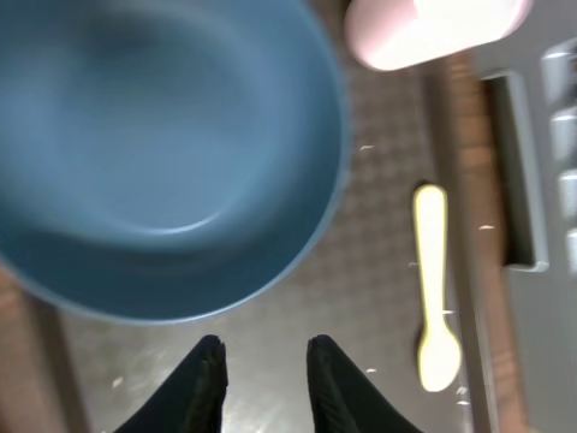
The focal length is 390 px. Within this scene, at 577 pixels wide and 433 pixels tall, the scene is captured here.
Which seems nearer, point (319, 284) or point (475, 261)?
point (319, 284)

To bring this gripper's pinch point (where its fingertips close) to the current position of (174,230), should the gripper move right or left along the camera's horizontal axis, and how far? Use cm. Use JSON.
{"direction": "left", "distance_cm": 6.5}

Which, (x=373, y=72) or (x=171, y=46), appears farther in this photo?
(x=373, y=72)

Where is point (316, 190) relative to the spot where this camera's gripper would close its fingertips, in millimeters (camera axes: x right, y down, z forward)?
(24, -49, 138)

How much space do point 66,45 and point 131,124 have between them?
2.18 inches

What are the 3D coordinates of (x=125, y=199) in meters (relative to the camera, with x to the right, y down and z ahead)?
(-0.100, -0.011, 0.232)

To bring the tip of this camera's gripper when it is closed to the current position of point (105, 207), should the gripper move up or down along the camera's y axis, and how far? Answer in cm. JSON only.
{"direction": "up", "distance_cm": 3.9}

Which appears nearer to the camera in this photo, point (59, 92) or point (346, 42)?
point (59, 92)

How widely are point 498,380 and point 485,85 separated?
0.794 ft

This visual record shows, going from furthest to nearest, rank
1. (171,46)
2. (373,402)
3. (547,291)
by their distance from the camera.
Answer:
(547,291)
(171,46)
(373,402)

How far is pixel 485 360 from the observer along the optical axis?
32.1 cm

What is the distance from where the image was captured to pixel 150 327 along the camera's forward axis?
241 mm

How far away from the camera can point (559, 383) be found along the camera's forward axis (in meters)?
0.309

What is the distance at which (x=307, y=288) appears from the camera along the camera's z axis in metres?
0.274

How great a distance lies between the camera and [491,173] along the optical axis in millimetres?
322

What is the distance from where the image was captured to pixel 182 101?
9.48 inches

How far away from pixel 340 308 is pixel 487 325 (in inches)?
5.34

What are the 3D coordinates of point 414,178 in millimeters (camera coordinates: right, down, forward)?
(93, -28, 298)

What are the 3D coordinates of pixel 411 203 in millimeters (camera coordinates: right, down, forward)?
(91, -9, 298)

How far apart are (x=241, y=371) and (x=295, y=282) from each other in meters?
0.070

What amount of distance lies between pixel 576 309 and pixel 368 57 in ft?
0.745

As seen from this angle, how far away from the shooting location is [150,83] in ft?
0.768

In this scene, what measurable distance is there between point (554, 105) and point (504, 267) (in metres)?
0.131

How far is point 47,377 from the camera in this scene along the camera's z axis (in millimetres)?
223

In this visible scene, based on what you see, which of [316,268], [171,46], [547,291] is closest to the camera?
[171,46]

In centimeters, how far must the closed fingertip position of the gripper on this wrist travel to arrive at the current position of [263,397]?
19.5

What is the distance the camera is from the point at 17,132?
198 mm
